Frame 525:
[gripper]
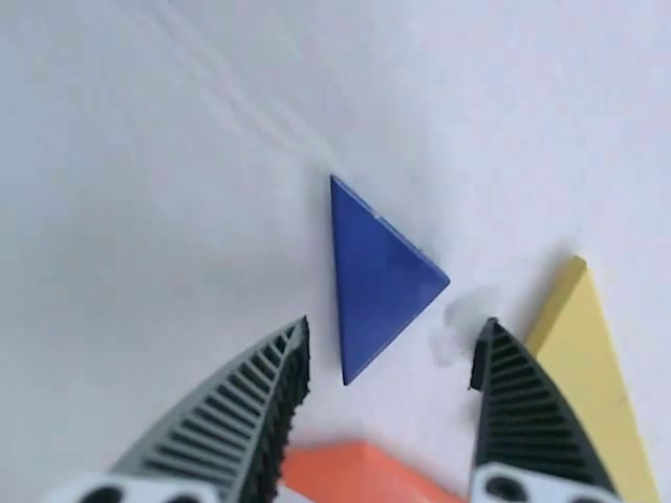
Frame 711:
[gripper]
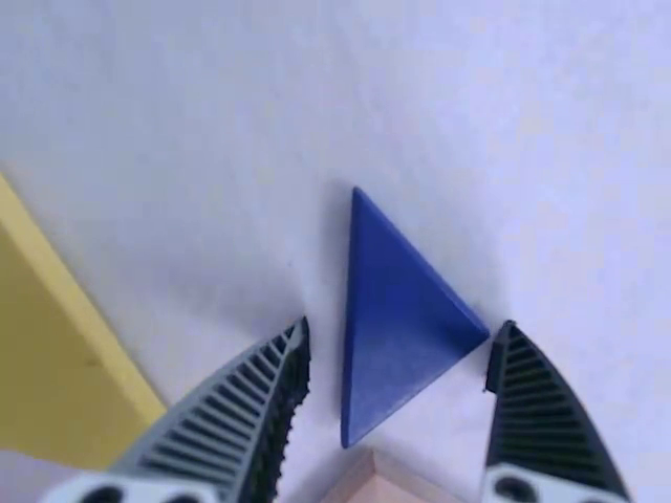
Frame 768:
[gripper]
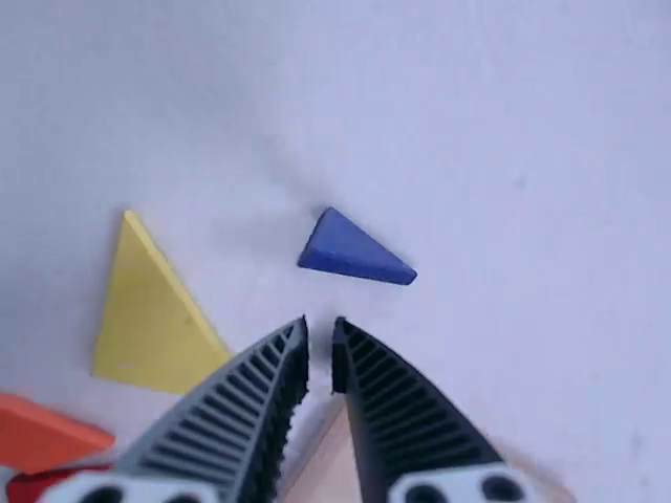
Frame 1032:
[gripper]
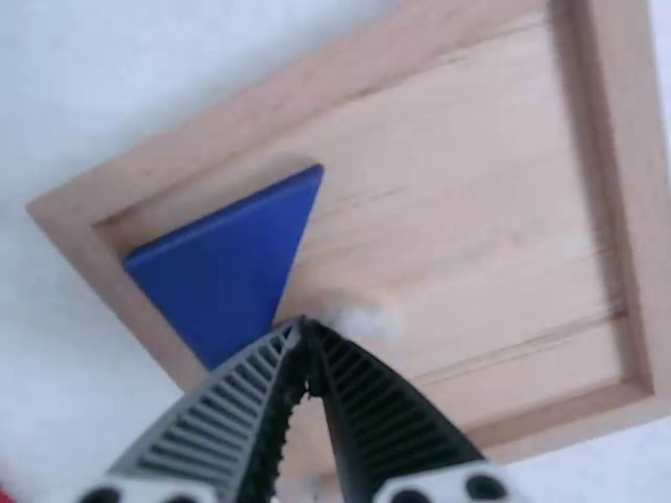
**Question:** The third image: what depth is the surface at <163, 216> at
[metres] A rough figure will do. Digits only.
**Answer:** 0.19

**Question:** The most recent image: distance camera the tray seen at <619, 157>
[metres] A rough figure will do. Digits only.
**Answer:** 0.10

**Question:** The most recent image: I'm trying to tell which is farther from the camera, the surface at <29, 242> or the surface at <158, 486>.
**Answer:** surface at <29, 242>

